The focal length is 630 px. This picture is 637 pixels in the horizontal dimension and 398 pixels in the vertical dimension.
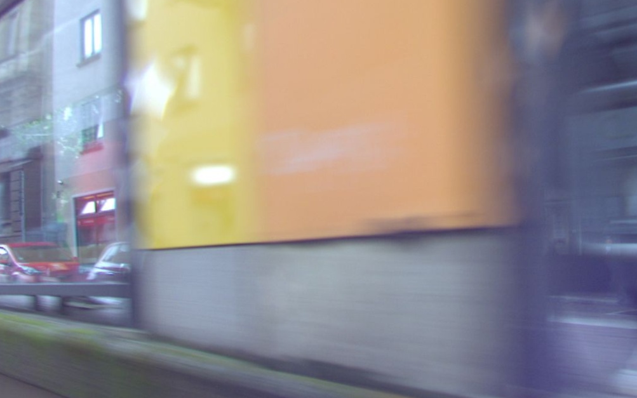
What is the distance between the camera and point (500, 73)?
175 cm

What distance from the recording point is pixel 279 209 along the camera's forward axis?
259 centimetres

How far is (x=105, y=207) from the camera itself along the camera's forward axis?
398 centimetres

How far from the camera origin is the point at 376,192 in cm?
193

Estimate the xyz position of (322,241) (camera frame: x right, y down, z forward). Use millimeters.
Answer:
(19, 144, 2208)

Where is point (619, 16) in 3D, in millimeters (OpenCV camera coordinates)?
(850, -503, 1736)

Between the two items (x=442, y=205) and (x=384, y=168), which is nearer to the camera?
(x=442, y=205)

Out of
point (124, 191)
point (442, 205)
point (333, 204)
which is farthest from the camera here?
point (124, 191)

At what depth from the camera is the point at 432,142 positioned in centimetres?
194

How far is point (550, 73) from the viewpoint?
1.99m

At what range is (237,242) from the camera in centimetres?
265

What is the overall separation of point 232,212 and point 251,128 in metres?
0.36

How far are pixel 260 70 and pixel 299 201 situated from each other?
735 mm

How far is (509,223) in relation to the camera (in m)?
1.71

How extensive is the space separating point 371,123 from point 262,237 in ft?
2.27

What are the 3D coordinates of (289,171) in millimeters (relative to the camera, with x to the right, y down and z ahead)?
(-110, -105, 2536)

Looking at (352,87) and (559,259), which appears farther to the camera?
(352,87)

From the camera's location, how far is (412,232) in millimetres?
1947

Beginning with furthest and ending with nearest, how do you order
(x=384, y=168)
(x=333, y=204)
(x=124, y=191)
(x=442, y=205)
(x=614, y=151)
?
(x=124, y=191), (x=333, y=204), (x=384, y=168), (x=442, y=205), (x=614, y=151)

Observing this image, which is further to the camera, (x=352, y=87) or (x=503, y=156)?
(x=352, y=87)

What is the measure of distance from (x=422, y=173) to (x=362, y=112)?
266mm

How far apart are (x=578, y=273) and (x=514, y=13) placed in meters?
0.90

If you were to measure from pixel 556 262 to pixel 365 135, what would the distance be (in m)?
0.74
